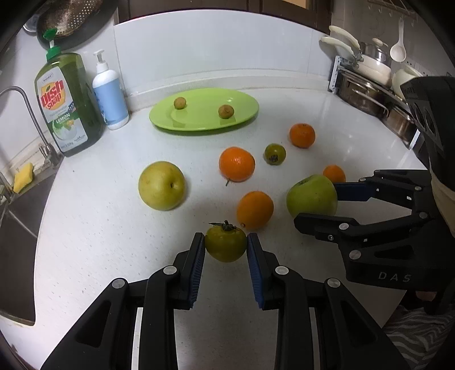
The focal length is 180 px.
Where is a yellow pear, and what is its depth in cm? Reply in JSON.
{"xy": [161, 185], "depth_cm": 14.9}
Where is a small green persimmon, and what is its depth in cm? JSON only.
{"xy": [225, 243], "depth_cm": 10.6}
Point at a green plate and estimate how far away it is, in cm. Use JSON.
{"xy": [244, 105], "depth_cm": 32.3}
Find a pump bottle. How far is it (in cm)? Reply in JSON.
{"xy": [109, 91], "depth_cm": 24.2}
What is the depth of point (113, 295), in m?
0.054
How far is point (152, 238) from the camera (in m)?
0.157
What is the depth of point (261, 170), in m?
0.216
